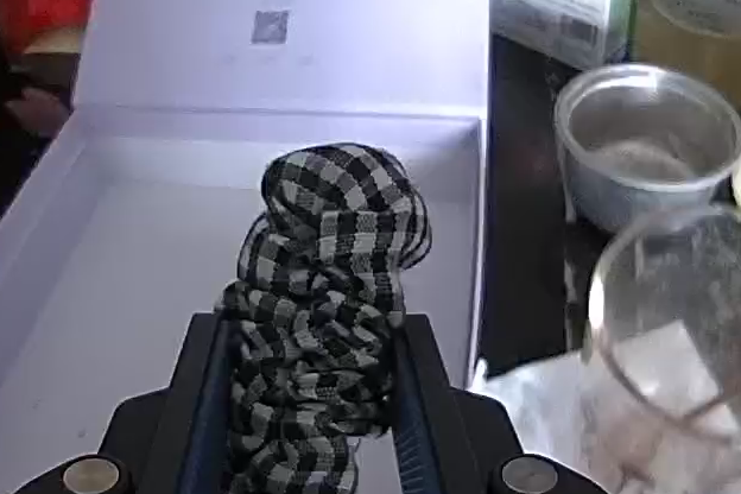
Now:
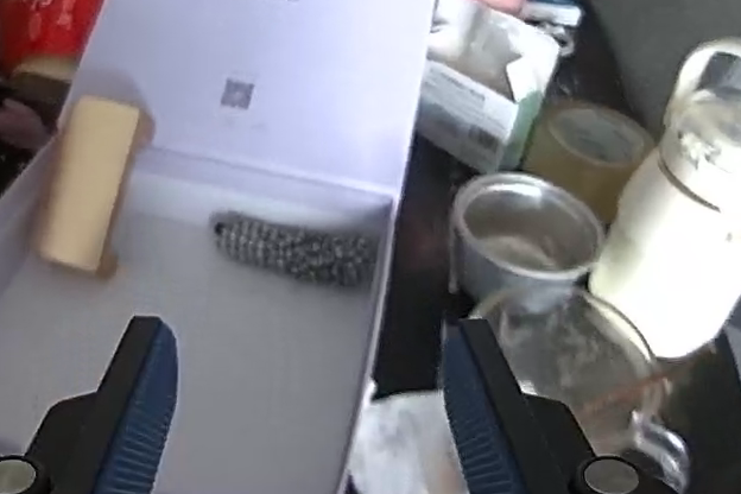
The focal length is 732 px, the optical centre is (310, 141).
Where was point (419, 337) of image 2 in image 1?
[540, 285]
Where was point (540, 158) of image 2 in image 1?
[649, 41]
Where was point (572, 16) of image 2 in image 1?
out of view
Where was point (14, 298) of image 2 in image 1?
[53, 316]
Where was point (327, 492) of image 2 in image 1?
out of view
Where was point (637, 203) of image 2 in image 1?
out of view
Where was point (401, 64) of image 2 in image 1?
out of view
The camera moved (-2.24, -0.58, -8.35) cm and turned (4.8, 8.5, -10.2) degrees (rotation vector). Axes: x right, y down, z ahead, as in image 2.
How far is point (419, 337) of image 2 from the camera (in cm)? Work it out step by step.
Same point in image 1: (540, 285)
Lens distortion: too large to triangulate
Depth by eye ≈ 41.7 cm
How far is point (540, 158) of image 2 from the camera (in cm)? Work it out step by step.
Same point in image 1: (649, 41)
Lens distortion: too large to triangulate
Depth by eye ≈ 53.7 cm
